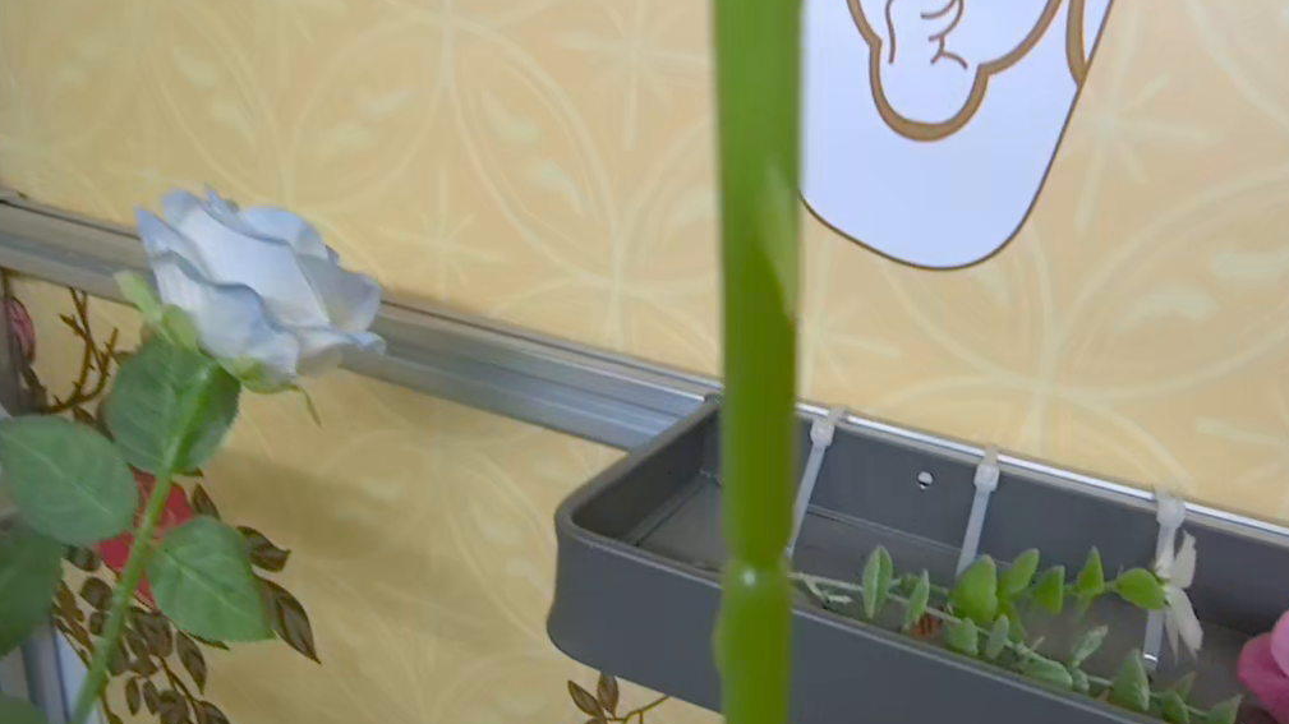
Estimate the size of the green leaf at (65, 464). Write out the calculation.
Actual size ≈ 4.3 cm
Edge pixels: (56, 417), (83, 546)
Size in the image = √((83 - 56)² + (546 - 417)²) = 132 px
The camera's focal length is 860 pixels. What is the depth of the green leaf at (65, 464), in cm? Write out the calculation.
Depth = focal length · actual size / size in the image = 860 · 4.3 / 132 = 28.0 cm
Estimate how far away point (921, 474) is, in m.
0.322
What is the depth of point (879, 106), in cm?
32.9
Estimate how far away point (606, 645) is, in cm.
23.2
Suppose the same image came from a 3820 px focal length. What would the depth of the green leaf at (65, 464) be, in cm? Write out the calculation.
Depth = focal length · actual size / size in the image = 3820 · 4.3 / 132 = 124.4 cm
